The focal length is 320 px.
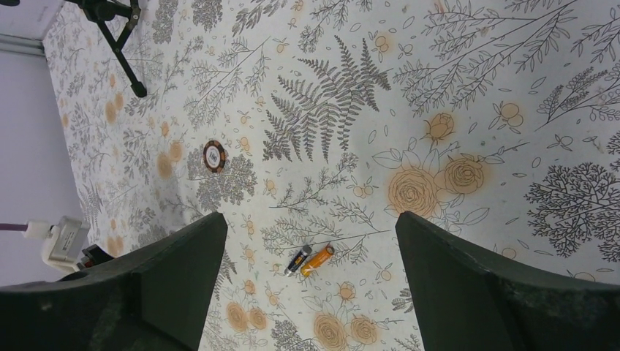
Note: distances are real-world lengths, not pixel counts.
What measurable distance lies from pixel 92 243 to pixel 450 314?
2.572 ft

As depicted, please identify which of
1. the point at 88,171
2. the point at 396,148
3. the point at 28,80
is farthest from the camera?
the point at 28,80

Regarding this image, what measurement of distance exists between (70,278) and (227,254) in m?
0.338

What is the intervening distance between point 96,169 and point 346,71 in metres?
0.566

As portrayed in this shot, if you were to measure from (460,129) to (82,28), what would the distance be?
667 mm

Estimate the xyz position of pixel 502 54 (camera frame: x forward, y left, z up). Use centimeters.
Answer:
(20.5, -12.4, 8.2)

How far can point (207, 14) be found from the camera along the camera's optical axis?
36.7cm

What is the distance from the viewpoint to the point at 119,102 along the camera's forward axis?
0.518 metres

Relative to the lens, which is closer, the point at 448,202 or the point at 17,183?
the point at 448,202

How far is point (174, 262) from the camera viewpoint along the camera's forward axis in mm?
96

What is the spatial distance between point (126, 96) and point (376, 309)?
48.6 centimetres

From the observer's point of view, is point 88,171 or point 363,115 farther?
point 88,171

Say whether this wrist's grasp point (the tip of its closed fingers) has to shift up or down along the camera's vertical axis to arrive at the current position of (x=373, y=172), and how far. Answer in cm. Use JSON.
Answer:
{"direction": "up", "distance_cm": 2.4}

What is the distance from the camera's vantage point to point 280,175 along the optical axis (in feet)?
1.090

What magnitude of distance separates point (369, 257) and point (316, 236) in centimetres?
5.8

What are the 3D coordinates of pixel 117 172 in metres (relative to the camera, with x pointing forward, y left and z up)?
(0.557, 0.347, 0.012)

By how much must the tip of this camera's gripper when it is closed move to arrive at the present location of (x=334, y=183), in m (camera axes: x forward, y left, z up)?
(0.146, -0.021, 0.014)

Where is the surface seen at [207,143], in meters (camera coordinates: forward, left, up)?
(0.391, 0.131, 0.044)

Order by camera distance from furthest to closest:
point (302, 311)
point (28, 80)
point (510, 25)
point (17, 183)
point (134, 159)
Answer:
1. point (28, 80)
2. point (17, 183)
3. point (134, 159)
4. point (302, 311)
5. point (510, 25)

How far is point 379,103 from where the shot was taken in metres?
0.259

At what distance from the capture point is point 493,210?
22.1 centimetres

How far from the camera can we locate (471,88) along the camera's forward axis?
0.716 ft

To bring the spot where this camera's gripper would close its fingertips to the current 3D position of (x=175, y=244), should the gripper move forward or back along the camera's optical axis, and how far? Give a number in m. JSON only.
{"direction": "back", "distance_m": 0.049}

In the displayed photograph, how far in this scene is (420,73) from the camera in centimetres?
23.7

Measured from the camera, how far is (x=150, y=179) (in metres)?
0.491

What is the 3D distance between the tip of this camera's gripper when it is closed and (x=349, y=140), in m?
0.144

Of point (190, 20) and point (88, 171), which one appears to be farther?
point (88, 171)
